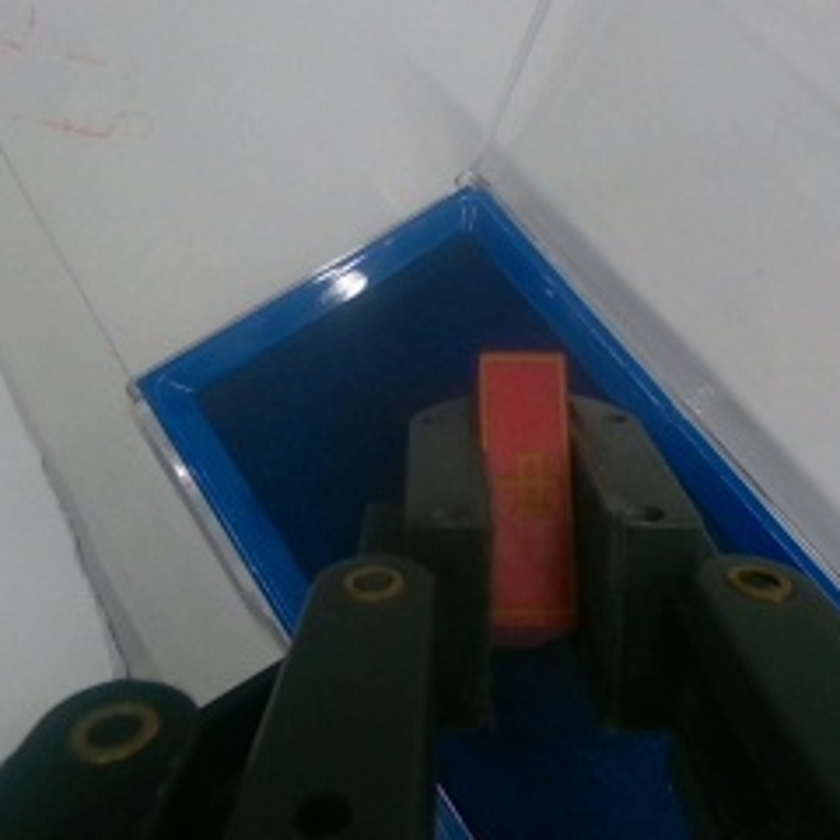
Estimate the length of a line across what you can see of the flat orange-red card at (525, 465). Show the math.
Actual span: about 3.7 cm
Edges: (520, 350), (534, 643)
Span in pixels = sqrt((534 - 520)^2 + (643 - 350)^2) = 293 px
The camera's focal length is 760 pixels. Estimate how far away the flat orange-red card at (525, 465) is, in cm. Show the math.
Distance from the camera = focal length * actual span / span in pixels = 760 * 3.7 / 293 = 9.6 cm
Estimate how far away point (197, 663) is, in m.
0.144
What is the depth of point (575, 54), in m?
0.200
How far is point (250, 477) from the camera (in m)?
0.141
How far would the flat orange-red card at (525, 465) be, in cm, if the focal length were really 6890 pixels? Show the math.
Distance from the camera = focal length * actual span / span in pixels = 6890 * 3.7 / 293 = 87.0 cm
